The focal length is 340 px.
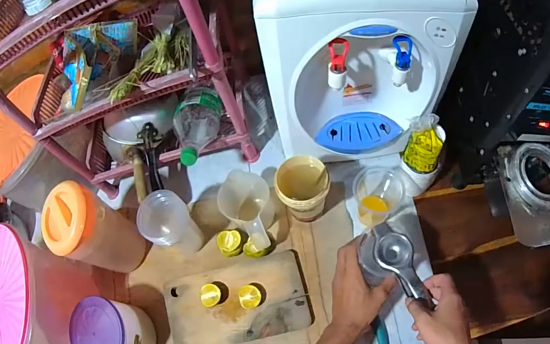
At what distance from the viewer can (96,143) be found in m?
0.742

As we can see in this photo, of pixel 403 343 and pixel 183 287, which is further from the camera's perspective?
pixel 183 287

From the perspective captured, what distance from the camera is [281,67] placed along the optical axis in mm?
467

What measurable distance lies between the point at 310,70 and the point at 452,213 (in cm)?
41.1

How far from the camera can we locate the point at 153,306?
2.047 feet

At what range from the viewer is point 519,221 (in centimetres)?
44.8

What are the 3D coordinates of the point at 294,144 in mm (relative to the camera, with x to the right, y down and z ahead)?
(37, -52, 638)

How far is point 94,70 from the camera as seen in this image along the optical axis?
0.550 m

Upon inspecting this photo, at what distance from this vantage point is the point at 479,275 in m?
0.555

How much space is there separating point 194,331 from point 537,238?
0.657m

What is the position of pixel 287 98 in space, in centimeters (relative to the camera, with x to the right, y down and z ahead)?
(1.7, -11.6, 52.3)

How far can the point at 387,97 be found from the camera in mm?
601

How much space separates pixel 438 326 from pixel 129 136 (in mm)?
663

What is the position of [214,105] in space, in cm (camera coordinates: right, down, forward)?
(-12.2, -13.3, 65.3)

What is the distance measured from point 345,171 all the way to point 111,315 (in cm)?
55.2

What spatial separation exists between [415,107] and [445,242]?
0.281 meters

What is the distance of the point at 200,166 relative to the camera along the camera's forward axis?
76.5cm

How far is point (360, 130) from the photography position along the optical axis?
2.101 feet

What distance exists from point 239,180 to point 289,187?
5.26 inches
